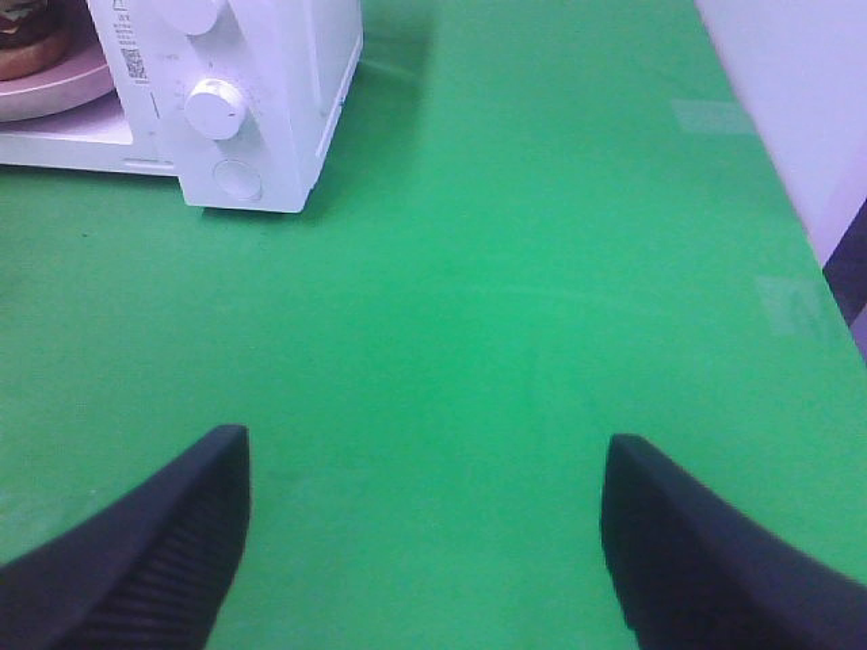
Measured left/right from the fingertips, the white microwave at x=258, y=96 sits 11.0cm left.
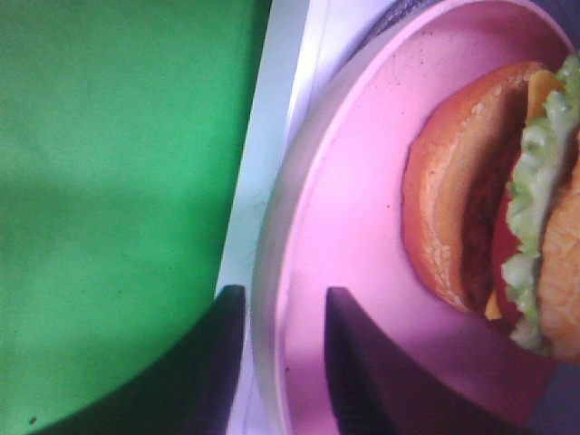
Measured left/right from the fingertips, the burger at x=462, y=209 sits 7.0cm right.
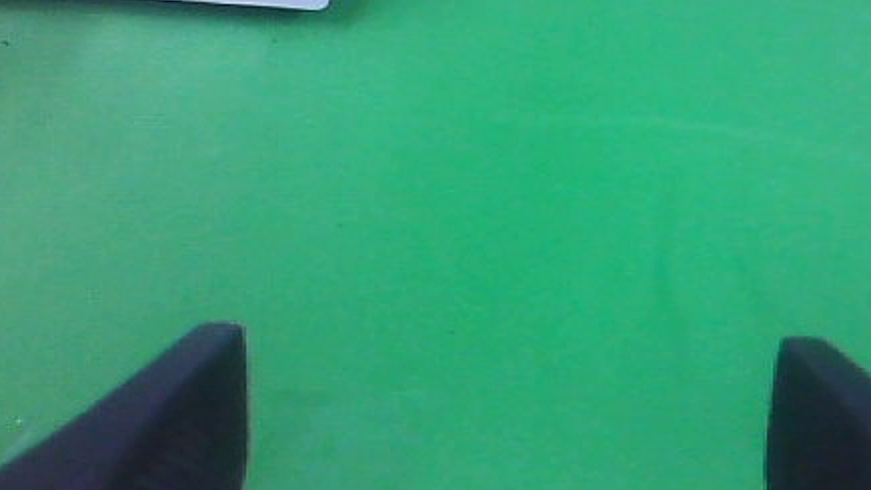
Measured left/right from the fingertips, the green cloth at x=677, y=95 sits 8.9cm right.
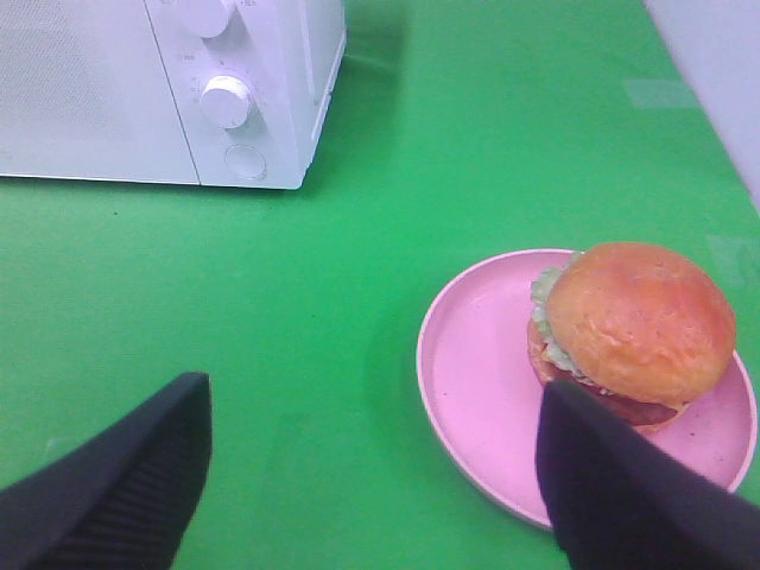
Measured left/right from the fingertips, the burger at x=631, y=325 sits 12.3cm right.
